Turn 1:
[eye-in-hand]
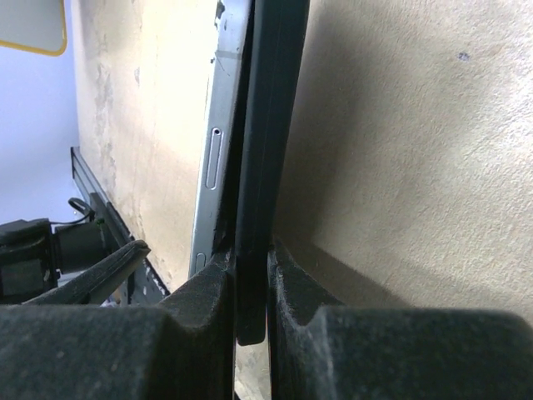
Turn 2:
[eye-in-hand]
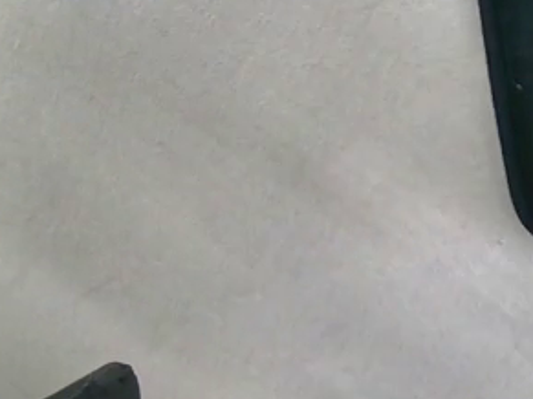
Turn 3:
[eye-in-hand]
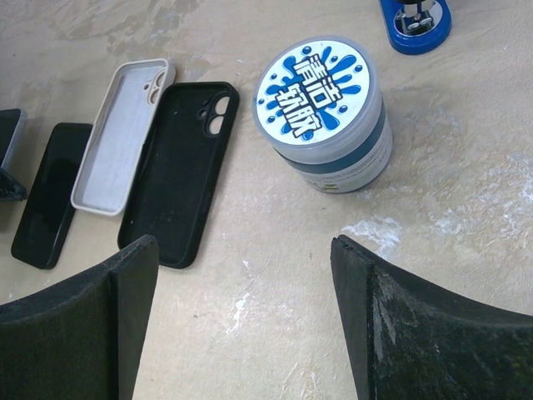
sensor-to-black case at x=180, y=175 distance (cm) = 28.7
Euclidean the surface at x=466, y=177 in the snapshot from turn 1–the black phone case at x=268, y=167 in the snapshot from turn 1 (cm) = 5.7
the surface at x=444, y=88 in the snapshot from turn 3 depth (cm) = 22.4
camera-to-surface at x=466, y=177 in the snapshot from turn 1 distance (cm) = 10.5
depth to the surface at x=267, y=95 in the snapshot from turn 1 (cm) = 8.7
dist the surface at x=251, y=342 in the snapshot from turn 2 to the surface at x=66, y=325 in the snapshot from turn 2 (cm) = 6.2
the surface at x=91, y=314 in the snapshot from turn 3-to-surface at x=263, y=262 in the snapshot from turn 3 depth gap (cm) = 15.7
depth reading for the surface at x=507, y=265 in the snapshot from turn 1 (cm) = 9.9
